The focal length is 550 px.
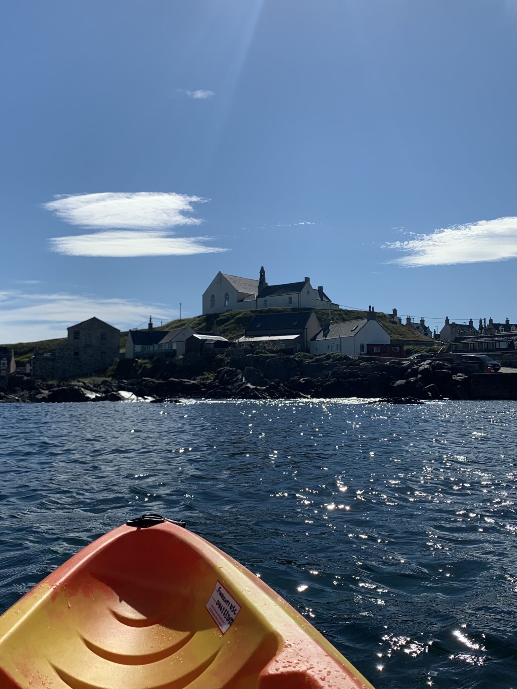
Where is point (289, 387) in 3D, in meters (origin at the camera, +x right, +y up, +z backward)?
(3.59, -4.89, -62.98)

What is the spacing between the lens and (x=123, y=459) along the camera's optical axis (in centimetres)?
1851

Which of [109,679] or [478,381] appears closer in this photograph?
[109,679]

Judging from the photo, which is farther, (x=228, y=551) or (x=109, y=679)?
(x=228, y=551)

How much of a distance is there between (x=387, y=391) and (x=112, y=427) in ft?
116

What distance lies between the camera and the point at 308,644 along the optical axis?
3784mm

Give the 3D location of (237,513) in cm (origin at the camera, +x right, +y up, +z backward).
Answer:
(-42, -332, -1091)

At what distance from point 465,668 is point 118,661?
312 cm

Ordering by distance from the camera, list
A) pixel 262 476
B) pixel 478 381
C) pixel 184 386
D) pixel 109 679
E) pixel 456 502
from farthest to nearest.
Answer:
pixel 184 386 > pixel 478 381 > pixel 262 476 > pixel 456 502 > pixel 109 679

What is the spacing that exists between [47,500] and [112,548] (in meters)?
7.02

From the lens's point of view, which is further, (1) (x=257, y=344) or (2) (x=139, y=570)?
(1) (x=257, y=344)

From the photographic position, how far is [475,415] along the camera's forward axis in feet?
122

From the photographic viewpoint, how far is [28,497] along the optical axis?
12.4m

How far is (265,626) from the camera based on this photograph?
411 centimetres

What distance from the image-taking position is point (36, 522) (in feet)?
33.5

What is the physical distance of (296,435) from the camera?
25.5m

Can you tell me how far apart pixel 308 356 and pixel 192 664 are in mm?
67277

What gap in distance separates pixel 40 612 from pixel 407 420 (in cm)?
3131

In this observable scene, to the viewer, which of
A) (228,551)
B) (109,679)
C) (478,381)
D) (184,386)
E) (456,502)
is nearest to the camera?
(109,679)

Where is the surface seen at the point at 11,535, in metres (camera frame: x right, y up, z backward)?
(-4.12, -3.20, -9.34)

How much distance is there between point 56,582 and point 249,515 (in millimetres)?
6063

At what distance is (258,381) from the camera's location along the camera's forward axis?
6473 centimetres

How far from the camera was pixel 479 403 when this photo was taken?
50984 mm
